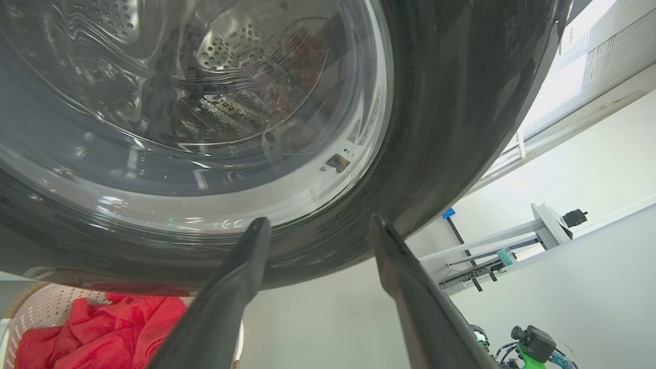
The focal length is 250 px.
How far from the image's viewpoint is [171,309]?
34.3cm

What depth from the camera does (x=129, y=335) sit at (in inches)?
12.41

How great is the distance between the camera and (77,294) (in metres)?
0.345

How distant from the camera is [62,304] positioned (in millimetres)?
334

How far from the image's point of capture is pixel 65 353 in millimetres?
298

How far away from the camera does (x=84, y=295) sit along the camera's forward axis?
35.4cm
